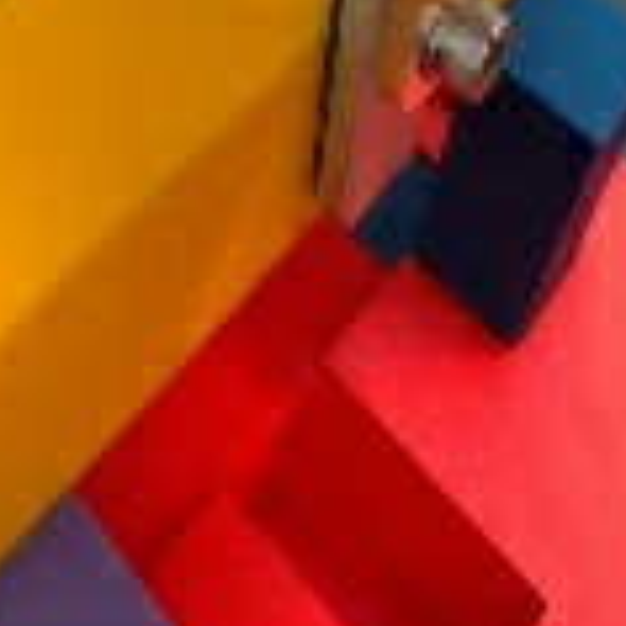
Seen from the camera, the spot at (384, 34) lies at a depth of 4.3 in.
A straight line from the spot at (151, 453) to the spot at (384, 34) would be 4.4 in long.
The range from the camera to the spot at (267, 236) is 5.1 in.
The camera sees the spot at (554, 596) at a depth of 7.2 in.
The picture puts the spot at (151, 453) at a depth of 7.7 in.
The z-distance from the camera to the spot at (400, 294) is 8.3 in.
